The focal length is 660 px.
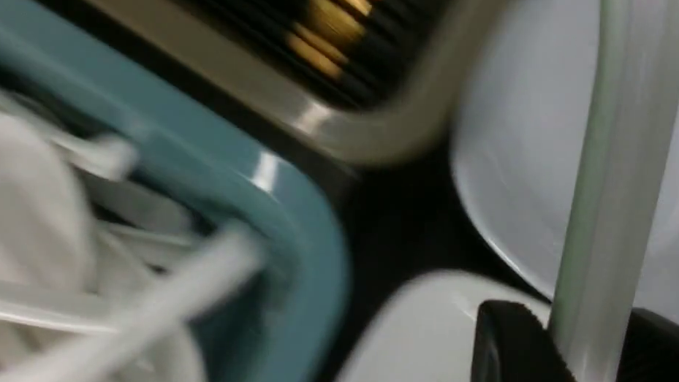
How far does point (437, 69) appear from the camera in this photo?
201mm

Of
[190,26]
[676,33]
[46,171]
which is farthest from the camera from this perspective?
[46,171]

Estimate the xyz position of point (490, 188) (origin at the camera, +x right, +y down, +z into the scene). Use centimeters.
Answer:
(5.9, -0.1, 25.9)

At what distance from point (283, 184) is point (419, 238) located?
0.090 m

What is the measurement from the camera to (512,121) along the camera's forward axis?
0.266 metres

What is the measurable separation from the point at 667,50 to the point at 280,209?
125mm

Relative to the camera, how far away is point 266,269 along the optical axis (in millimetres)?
225

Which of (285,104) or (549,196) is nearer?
(285,104)

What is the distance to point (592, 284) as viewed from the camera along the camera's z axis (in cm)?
10.4

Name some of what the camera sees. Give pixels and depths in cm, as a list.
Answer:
- spoon handle (626, 125): 10.1 cm

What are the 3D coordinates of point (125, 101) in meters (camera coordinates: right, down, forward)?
(-0.066, -0.028, 0.203)

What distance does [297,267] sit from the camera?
0.669 feet

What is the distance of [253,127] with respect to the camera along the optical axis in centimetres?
20.5

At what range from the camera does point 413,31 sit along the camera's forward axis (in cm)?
27.6

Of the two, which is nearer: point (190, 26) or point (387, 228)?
point (190, 26)

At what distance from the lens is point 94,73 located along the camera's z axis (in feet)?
0.664

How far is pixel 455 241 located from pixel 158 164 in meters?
0.123

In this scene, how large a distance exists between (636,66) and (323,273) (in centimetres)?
12.0
